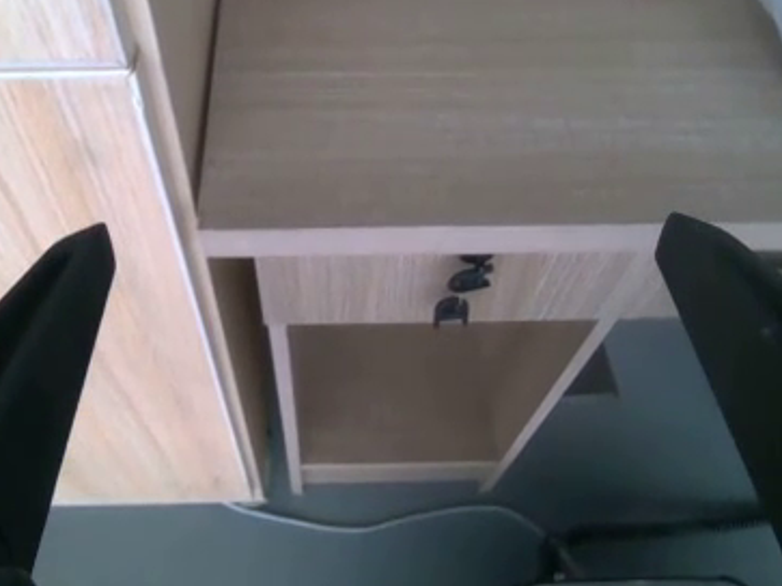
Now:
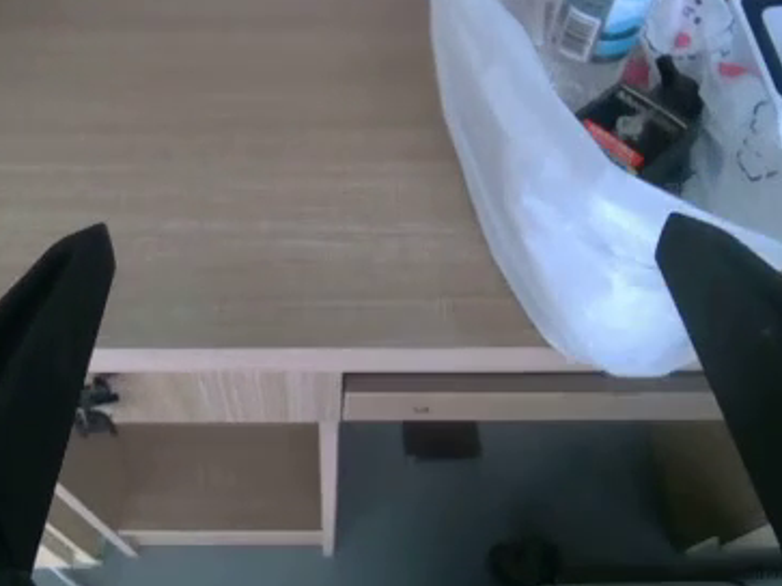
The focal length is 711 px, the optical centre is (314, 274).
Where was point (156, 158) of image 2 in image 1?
[495, 66]
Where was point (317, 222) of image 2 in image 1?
[663, 120]
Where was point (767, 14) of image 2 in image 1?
out of view
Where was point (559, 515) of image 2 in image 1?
[696, 450]
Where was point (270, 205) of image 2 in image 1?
[615, 106]
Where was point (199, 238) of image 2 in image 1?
[562, 133]
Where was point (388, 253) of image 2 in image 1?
[736, 144]
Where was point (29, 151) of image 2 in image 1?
[375, 62]
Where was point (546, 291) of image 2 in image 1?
out of view
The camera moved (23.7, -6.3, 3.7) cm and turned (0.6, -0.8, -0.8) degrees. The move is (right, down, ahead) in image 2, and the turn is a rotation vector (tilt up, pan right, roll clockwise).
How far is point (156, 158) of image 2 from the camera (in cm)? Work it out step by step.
Same point in image 1: (495, 66)
Lens distortion: small
With the camera's turn undone = (495, 66) rotated by (-0.6, 0.8, 0.8) degrees = (508, 76)
Parallax in x = 508 - 156 = 352 px
Pixels from centre = 508 - 314 = 194 px
Depth = (focal length * move right - pixels from centre * move ahead) / parallax = (711 * 23.7 - 194 * 3.7) / 352 = (16850.7 - 717.8) / 352 = 16132.9 / 352 = 45.8 cm
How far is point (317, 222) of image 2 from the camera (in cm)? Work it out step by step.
Same point in image 1: (663, 120)
Lens distortion: small
With the camera's turn undone = (663, 120) rotated by (-0.6, 0.8, 0.8) degrees = (677, 132)
Parallax in x = 677 - 317 = 360 px
Pixels from centre = 677 - 314 = 363 px
Depth = (focal length * move right - pixels from centre * move ahead) / parallax = (711 * 23.7 - 363 * 3.7) / 360 = (16850.7 - 1343.1) / 360 = 15507.6 / 360 = 43.1 cm
